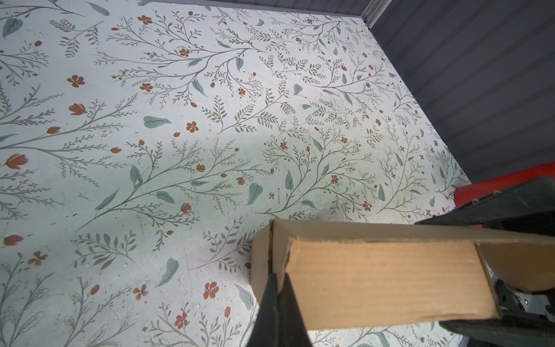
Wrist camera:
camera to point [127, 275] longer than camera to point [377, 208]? No.
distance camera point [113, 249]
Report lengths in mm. 202
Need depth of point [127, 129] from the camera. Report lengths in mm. 247
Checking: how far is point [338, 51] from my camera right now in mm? 496
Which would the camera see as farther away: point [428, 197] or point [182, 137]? point [428, 197]
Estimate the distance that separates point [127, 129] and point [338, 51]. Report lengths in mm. 488
